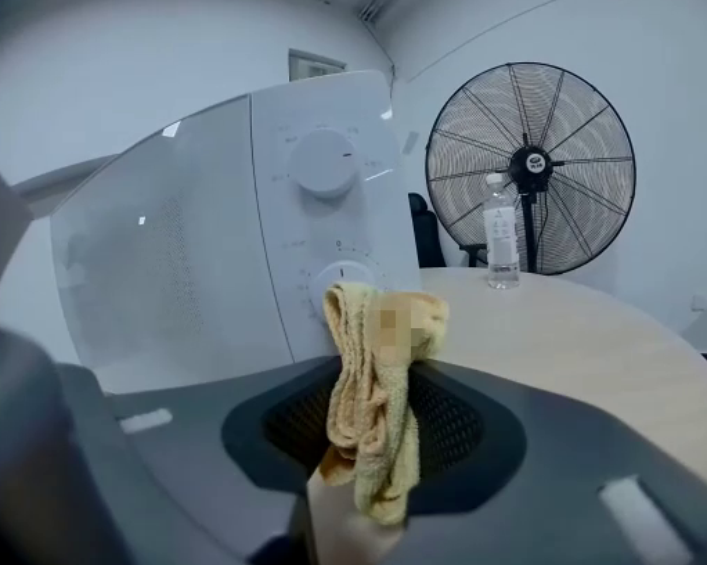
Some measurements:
Q1. Depth reading at the cloth at (375, 388)?
A1. 0.087 meters.

Q2. How far back from the lens is the surface at (515, 159)?
A2. 0.525 meters.

Q3. Pick the farther one: the surface at (191, 269) or the surface at (370, 330).
A3. The surface at (191, 269).

Q4. Judging by depth only, is the surface at (194, 159) nearer to the viewer than the surface at (509, 110)? Yes or no?
A4. Yes.

Q5. So how far away from us is the surface at (311, 344) in this picture?
A5. 0.142 meters.

Q6. Camera-to-surface at (372, 409) range?
A6. 0.084 meters.

Q7. What is the Euclidean distance between the surface at (509, 110) and the cloth at (375, 388)?
A7. 0.908 meters.

